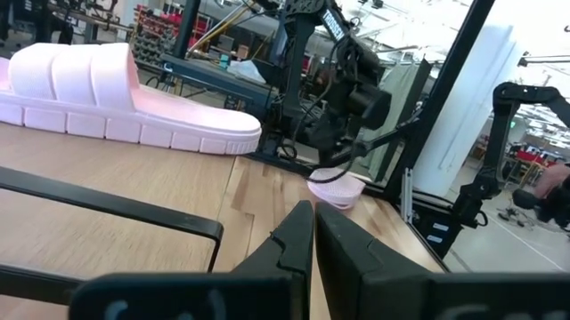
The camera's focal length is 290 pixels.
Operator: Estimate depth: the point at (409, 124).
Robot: About 75 cm.
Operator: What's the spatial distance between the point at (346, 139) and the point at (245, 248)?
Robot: About 33 cm apart.
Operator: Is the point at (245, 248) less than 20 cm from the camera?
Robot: no
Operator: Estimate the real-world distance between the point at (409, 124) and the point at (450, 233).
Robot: Estimated: 36 cm.
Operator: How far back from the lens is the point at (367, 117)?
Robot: That's 54 cm.
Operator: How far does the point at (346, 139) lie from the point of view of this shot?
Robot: 62 cm from the camera.
